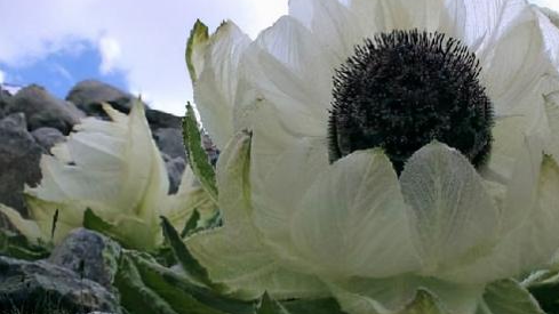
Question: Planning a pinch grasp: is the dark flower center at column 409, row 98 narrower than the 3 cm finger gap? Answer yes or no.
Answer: no

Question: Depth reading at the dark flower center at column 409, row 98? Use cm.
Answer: 53.4 cm

